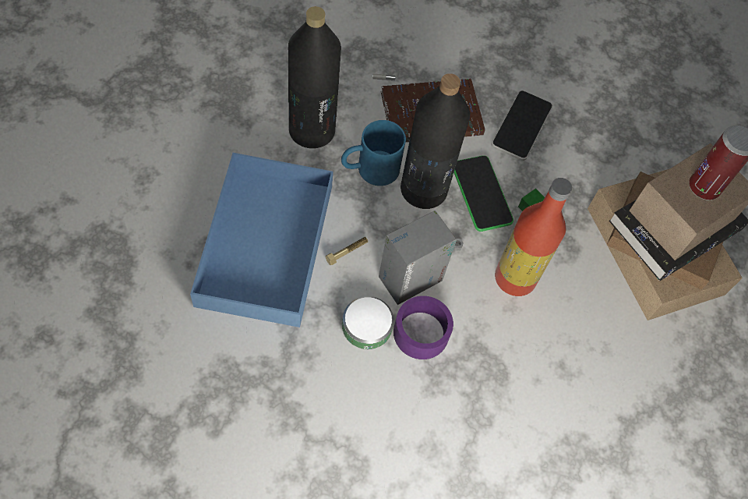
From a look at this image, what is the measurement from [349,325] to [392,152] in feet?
1.21

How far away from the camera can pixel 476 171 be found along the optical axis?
1.64m

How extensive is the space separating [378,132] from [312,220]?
201 mm

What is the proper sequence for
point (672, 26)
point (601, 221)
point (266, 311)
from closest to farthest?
point (266, 311)
point (601, 221)
point (672, 26)

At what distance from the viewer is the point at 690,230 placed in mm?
1366

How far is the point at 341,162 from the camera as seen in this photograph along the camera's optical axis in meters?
1.58

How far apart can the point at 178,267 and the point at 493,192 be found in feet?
1.91

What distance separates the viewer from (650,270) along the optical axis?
149.5cm

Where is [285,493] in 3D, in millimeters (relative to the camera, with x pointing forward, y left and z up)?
(1343, 135, -372)

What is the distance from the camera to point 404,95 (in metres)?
1.70

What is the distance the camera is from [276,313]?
4.717ft

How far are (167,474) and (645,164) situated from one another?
3.404ft

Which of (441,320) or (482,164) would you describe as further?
(482,164)

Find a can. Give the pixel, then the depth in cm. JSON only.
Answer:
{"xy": [721, 164], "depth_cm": 130.7}

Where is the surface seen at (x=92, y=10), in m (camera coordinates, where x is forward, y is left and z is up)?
(1.753, 0.562, 0.476)

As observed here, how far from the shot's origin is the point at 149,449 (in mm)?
1357

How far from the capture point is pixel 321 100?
1.52 meters

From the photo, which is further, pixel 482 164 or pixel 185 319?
pixel 482 164
